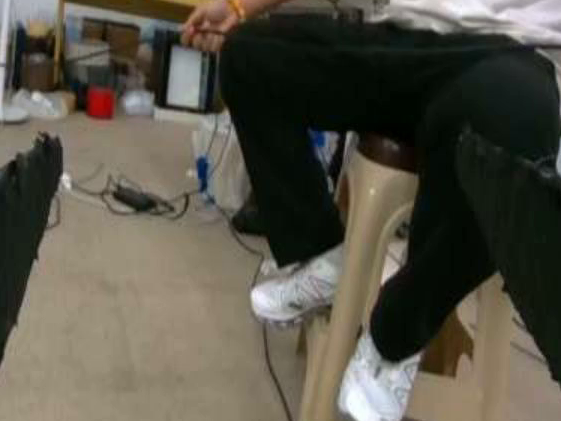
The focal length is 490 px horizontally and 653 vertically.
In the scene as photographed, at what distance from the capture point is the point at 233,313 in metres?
1.342

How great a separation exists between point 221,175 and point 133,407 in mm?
1124

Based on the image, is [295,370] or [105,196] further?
[105,196]

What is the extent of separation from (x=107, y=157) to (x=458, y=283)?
197.8 cm

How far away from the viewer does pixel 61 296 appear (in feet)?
3.956

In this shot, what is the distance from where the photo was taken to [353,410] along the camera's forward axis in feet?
2.700

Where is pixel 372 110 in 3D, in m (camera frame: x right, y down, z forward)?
(0.160, -0.135, 0.878)

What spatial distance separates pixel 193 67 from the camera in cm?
366.4

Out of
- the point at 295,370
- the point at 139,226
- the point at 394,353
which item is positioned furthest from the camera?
the point at 139,226

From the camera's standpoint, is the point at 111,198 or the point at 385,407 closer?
the point at 385,407

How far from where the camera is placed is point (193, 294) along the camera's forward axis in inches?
54.21

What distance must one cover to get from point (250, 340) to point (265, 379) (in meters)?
0.134

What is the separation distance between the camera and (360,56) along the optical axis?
866 millimetres

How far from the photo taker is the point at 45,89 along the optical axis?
125.04 inches

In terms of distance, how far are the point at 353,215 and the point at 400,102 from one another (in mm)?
175

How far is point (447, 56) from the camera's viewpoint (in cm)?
75.7

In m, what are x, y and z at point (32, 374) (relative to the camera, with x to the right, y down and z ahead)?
(-0.488, 0.243, 0.939)

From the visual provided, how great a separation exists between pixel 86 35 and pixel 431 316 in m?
3.545

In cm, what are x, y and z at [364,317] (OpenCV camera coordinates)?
(14.7, 13.9, 90.9)

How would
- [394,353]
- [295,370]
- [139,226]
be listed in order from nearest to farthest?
1. [394,353]
2. [295,370]
3. [139,226]

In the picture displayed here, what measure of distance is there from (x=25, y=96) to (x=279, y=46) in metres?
2.447

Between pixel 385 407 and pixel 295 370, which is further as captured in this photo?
pixel 295 370

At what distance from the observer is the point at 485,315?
93.9 centimetres
